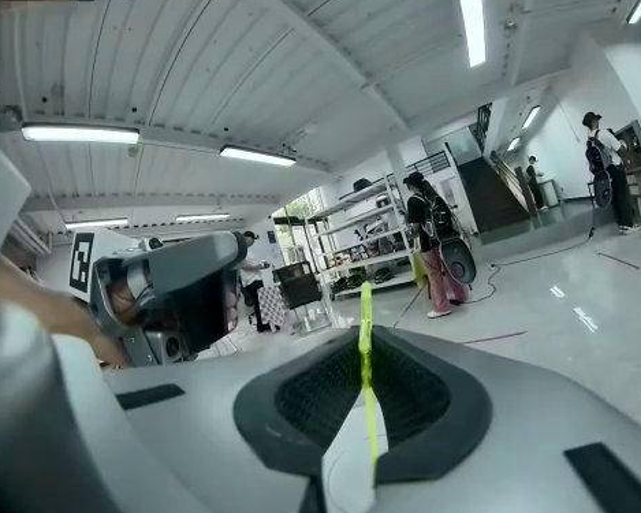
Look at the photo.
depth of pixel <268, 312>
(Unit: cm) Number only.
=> 320.0
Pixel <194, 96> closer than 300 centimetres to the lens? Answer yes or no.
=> Yes.
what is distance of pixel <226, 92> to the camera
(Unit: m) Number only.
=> 1.829
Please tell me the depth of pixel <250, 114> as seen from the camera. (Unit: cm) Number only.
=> 228.7
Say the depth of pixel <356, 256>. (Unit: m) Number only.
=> 4.533
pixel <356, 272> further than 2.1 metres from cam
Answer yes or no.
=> Yes.
